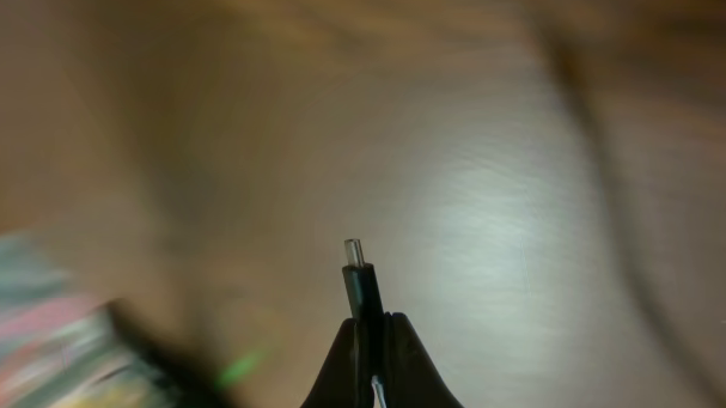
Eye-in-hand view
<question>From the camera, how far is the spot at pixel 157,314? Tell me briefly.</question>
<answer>In camera coordinates, the spot at pixel 157,314 has a depth of 44.4 centimeters.</answer>
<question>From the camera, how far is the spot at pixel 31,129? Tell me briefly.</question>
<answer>In camera coordinates, the spot at pixel 31,129 has a depth of 44.8 centimeters.</answer>
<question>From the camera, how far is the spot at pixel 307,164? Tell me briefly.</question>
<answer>In camera coordinates, the spot at pixel 307,164 has a depth of 21.8 centimeters.</answer>
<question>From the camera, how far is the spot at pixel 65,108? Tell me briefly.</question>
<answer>In camera coordinates, the spot at pixel 65,108 has a depth of 37.4 centimeters.</answer>
